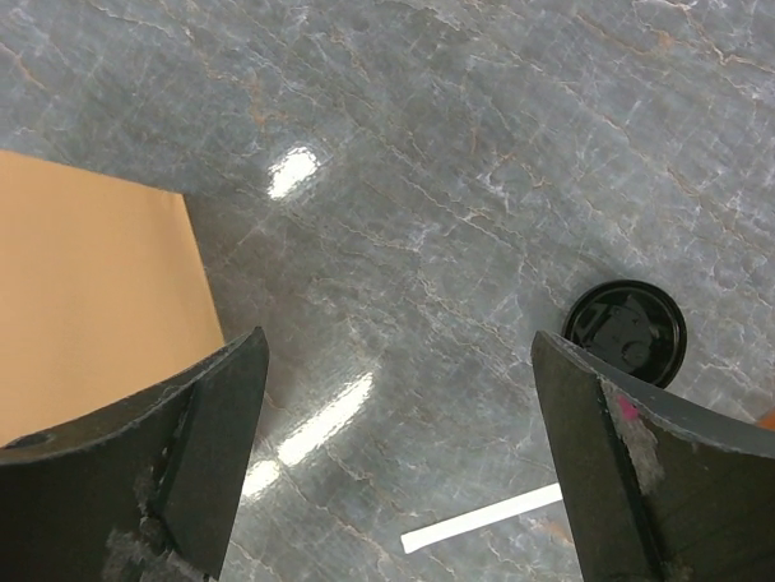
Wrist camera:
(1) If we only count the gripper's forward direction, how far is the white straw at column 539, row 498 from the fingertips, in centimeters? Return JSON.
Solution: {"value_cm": 3.6}
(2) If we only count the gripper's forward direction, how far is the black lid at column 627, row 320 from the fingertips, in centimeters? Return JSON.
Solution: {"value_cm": 13.2}
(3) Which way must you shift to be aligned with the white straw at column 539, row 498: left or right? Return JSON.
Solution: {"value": "right"}
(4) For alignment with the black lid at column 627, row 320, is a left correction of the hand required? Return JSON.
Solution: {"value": false}
